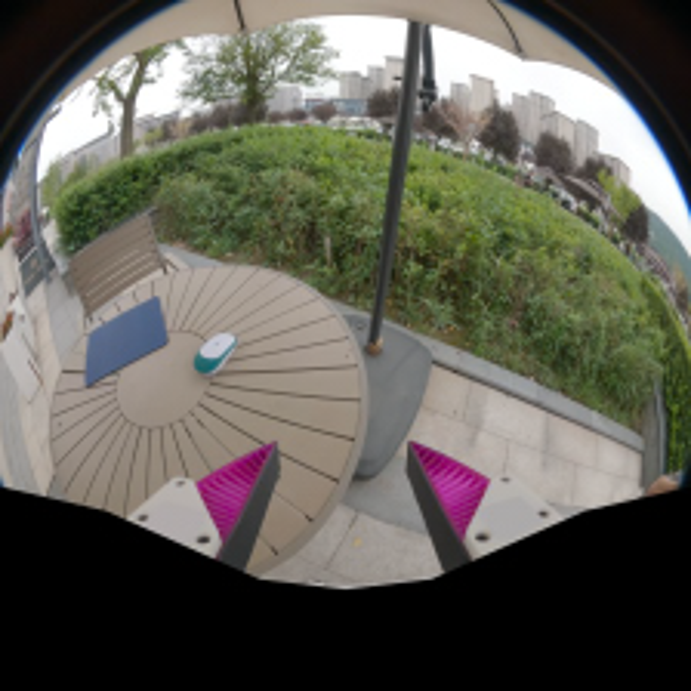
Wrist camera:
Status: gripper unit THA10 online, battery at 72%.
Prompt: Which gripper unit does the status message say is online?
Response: THA10

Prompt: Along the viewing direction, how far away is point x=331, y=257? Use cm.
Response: Maybe 171.7 centimeters.

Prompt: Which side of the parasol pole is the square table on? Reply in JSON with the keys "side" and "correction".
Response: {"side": "left", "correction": "The table is round, not square."}

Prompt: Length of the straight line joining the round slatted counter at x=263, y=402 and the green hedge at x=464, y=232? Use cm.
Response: About 138.4 centimeters, straight-line.

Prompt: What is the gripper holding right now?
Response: Nothing, it is empty.

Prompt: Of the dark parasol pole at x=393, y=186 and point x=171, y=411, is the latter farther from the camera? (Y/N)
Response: N.

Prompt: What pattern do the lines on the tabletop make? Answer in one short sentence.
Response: Dark lines spread outward from a plain round centre like spokes.

